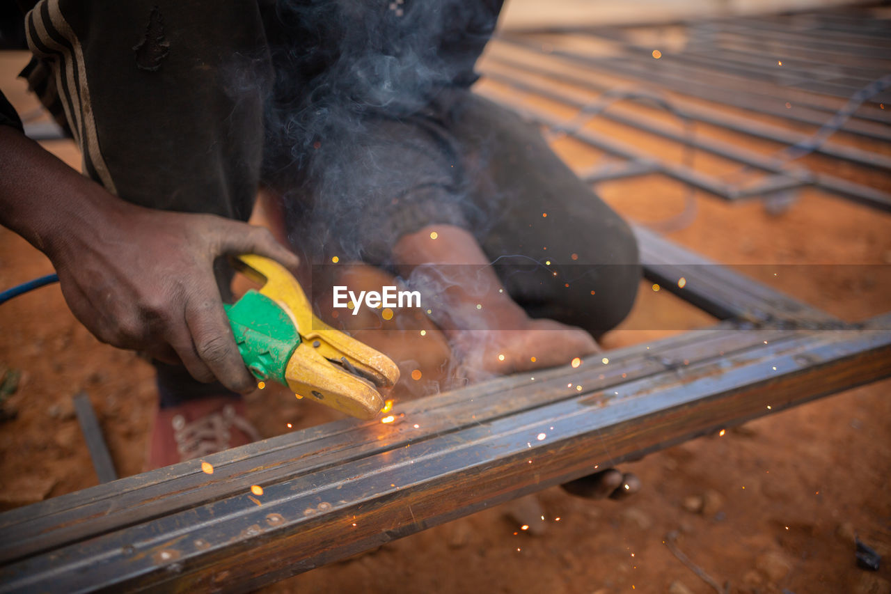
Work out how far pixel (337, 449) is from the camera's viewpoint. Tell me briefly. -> I'd estimate 43.7 cm.
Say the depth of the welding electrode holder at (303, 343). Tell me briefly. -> 43.6 cm.
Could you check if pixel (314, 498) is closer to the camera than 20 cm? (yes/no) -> No
